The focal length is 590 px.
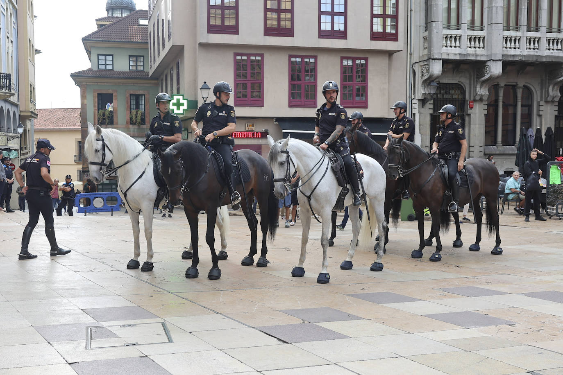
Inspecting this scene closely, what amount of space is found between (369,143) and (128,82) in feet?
116

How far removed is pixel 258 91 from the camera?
93.4ft

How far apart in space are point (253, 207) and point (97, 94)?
36.0 metres

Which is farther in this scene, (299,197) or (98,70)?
(98,70)

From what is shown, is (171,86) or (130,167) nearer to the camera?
(130,167)

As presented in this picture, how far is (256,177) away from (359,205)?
5.74ft

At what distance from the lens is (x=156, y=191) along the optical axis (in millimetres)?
9180

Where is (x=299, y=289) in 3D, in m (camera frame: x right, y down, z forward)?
(0.24, 1.32, 7.68)

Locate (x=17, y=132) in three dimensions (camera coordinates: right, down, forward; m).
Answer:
(-19.00, -3.93, 42.44)

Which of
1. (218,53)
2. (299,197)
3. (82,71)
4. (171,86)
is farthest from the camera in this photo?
(82,71)

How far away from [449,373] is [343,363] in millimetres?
798

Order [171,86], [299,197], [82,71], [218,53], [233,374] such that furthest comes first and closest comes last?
[82,71] > [171,86] > [218,53] > [299,197] > [233,374]

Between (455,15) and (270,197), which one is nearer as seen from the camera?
(270,197)

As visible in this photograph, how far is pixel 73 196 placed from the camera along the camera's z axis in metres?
22.1

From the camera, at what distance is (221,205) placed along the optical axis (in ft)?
29.6

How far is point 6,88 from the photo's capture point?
3672cm

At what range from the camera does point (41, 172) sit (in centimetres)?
1012

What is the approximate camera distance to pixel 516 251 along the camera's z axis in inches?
443

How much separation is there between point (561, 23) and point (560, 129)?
213 inches

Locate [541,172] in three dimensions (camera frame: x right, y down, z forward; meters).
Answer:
(8.16, -0.46, 18.52)

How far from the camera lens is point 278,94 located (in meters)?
28.7

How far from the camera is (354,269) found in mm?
9328

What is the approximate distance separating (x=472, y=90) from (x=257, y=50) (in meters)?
10.9
